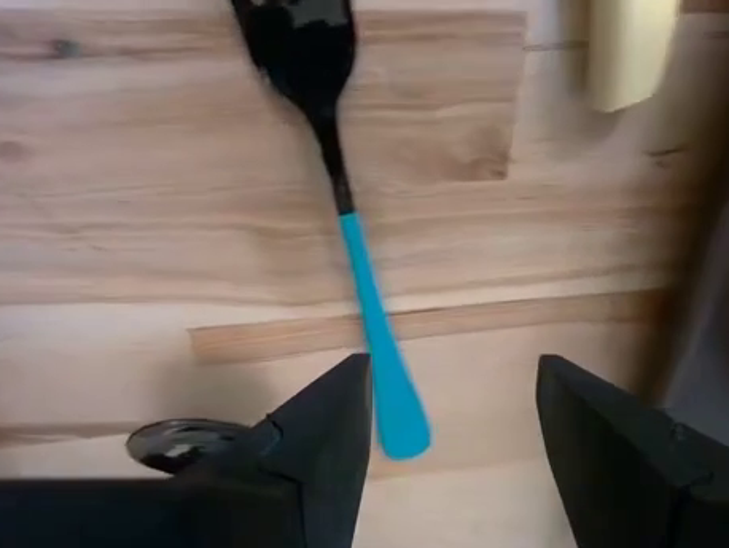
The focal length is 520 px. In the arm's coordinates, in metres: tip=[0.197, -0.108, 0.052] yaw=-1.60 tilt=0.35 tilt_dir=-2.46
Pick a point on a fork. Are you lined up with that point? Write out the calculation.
Fork: pixel (363, 303)
Going straight down, the gripper lands at: (401, 244)
Error right in the picture ~ -0.013 m
Error up in the picture ~ -0.019 m
Picture right, in the arm's axes = (cos(yaw), sin(yaw)) = (cos(-1.60), sin(-1.60)) = (-0.029, -1.000)
Picture up, in the arm's axes = (-sin(yaw), cos(yaw)) = (1.000, -0.029)
Move = error right * picture right + error up * picture up = -0.013 * (-0.029, -1.000) + (-0.019) * (1.000, -0.029) = (-0.019, 0.014) m
Target = tip + move = (0.197, -0.108) + (-0.019, 0.014) = (0.178, -0.094) m
Distance to move = sqrt((-0.019)**2 + 0.014**2) = 0.024 m
Lined up (within 0.02 m)? 0.024 >= 0.02, so no
